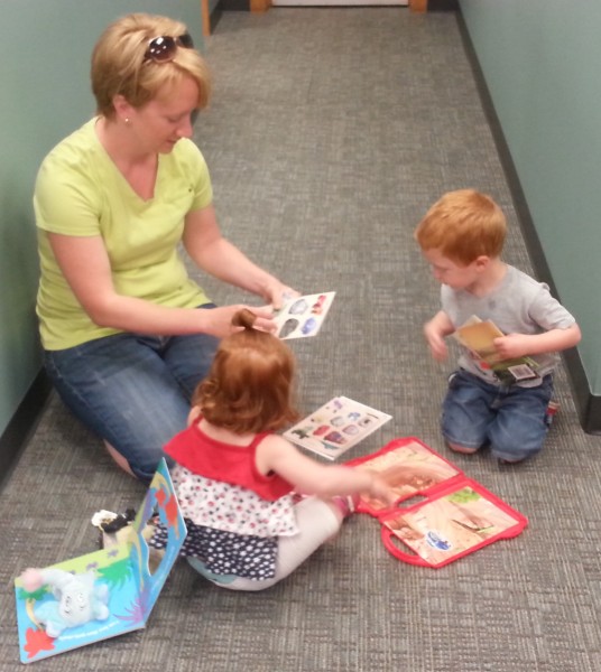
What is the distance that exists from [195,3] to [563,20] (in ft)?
6.77

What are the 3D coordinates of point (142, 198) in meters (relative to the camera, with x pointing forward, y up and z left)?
(1.94, 0.31, 0.35)

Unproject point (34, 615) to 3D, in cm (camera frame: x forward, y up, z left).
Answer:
(162, -52, 50)

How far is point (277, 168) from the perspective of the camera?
137 inches

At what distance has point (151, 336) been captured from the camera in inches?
80.6

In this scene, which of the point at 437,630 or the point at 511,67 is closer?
the point at 437,630

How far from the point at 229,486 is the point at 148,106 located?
0.76 m

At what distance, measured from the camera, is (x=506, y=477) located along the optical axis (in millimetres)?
1976

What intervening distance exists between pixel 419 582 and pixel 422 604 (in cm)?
5

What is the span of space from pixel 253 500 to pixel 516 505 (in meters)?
0.63

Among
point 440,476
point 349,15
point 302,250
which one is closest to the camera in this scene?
point 440,476

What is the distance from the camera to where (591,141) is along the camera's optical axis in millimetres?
2180

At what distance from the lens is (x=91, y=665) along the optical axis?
1.56 meters

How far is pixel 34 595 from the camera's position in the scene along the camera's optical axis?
1.66 m

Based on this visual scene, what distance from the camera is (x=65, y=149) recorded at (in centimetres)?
184

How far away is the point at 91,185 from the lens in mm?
1826

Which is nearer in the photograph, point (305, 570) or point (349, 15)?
point (305, 570)

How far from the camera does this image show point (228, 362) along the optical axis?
1.50 metres

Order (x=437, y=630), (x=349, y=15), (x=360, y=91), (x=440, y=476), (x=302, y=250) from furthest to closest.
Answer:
(x=349, y=15) > (x=360, y=91) > (x=302, y=250) > (x=440, y=476) > (x=437, y=630)

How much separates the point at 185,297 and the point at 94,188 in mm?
366

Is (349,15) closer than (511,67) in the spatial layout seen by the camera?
No

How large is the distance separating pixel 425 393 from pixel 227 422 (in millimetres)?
841

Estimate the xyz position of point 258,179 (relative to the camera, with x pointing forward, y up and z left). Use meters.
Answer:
(3.38, 0.61, 0.16)
